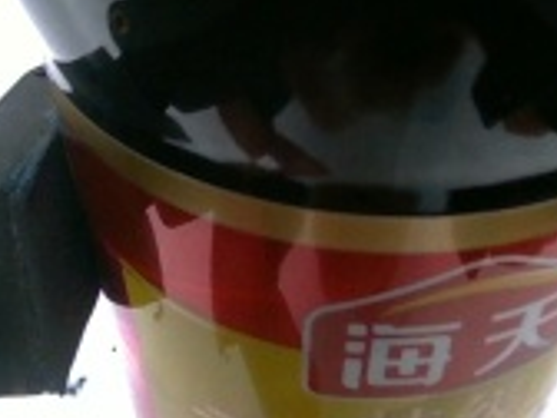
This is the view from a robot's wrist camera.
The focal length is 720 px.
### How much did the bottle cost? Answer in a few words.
Can't tell from the photo.

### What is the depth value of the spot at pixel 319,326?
7 cm.

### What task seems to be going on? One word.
Grasping

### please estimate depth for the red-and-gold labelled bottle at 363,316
7 cm.

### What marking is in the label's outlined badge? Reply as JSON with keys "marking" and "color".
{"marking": "Chinese characters", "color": "white"}

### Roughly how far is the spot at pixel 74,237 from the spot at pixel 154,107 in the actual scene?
3 cm.

